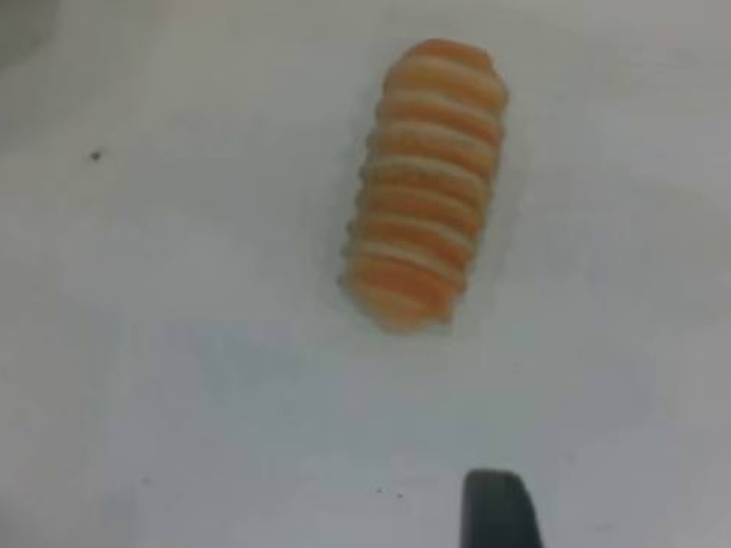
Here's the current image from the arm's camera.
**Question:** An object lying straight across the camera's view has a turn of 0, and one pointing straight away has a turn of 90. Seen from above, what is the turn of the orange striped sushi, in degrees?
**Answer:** 77 degrees

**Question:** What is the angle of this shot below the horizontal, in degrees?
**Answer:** 69 degrees

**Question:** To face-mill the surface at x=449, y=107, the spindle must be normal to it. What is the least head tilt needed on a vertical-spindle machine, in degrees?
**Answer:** 11 degrees

